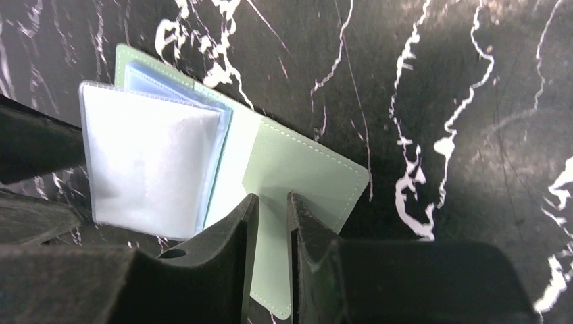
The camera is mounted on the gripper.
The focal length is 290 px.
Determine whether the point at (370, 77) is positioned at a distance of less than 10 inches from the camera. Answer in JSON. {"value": true}
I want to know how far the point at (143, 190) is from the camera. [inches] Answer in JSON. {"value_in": 6.4}
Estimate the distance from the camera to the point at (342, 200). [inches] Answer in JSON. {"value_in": 5.5}
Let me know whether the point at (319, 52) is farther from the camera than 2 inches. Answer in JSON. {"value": true}
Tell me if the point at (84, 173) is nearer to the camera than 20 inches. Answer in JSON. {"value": true}
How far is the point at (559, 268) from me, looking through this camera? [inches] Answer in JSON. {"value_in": 4.3}
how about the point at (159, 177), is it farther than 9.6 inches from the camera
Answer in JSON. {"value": false}
